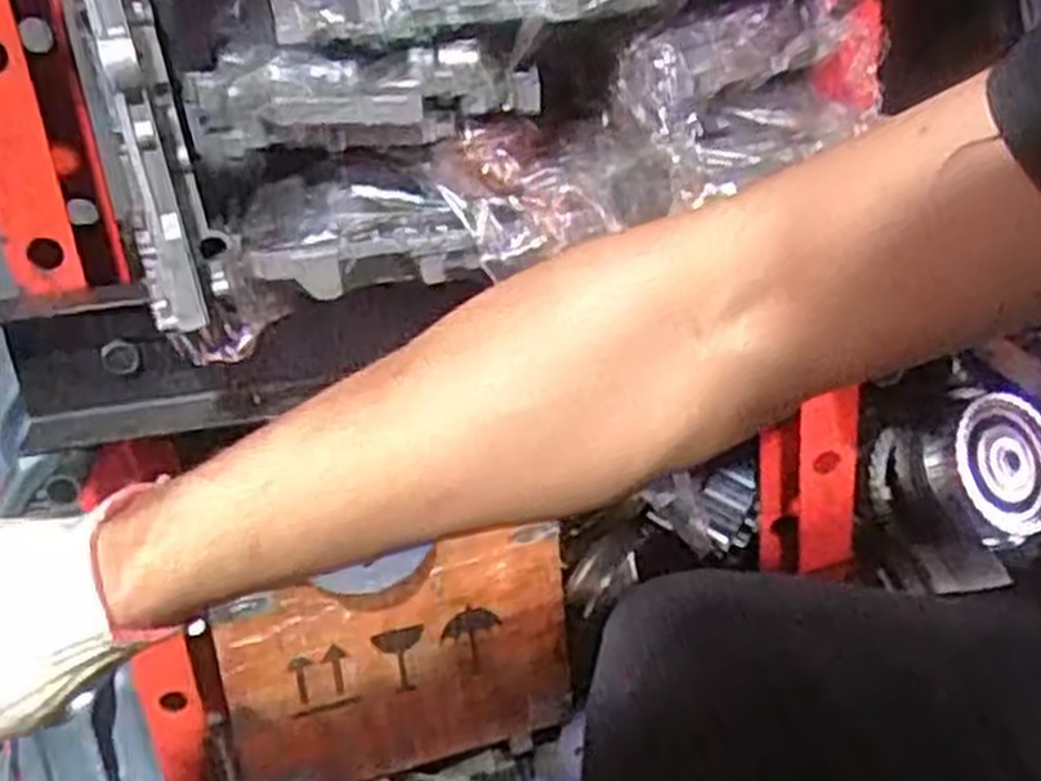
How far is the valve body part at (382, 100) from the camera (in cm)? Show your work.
Endpoints: (186, 109), (538, 78)
True size: about 19.4 cm
Size in the image = sqrt((538 - 186)^2 + (109 - 78)^2) = 353 px
Focal length: about 1030 px
Distance from the camera = focal length * true size / size in the image = 1030 * 19.4 / 353 = 56.6 cm
